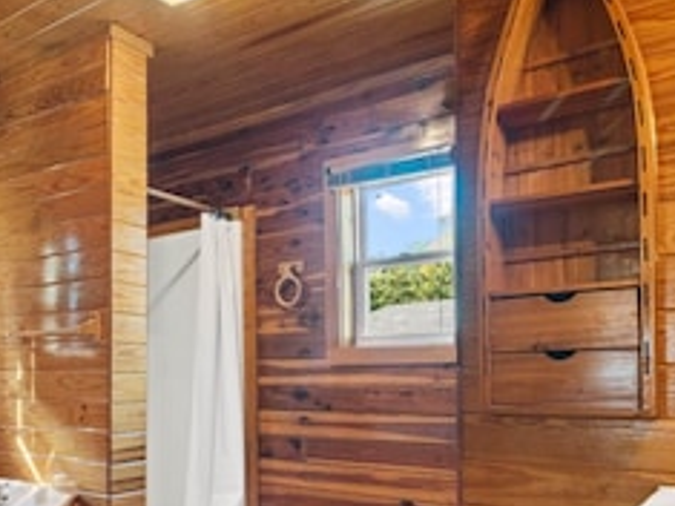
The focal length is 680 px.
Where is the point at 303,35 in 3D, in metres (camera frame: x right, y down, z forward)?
(-0.15, -0.84, 3.05)

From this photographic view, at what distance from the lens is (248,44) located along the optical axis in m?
3.12

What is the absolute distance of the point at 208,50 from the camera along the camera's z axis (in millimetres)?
3157

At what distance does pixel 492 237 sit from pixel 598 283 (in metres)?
0.29

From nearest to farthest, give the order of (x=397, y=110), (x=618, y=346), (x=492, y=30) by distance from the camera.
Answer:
1. (x=618, y=346)
2. (x=492, y=30)
3. (x=397, y=110)

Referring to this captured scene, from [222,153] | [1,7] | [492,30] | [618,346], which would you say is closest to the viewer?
[618,346]

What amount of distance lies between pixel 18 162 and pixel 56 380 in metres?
1.03

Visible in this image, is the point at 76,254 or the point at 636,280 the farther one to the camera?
the point at 76,254

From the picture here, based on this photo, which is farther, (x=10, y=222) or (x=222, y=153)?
(x=222, y=153)

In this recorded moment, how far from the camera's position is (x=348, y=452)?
325 centimetres

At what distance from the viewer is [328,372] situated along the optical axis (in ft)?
11.1

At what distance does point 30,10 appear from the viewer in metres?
2.82

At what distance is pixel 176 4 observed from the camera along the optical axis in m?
2.80

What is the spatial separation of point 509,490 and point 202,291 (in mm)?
2127

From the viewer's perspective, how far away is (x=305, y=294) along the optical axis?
139 inches

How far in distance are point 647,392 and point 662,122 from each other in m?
0.64

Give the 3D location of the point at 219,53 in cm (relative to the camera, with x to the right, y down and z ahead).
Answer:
(-52, -82, 319)

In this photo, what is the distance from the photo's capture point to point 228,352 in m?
3.51

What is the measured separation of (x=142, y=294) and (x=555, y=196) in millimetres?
1813

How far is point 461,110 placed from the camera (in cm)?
203

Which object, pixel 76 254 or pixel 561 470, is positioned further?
pixel 76 254

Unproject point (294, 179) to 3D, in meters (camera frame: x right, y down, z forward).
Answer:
(-0.23, -0.33, 3.68)

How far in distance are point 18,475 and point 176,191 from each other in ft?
6.33
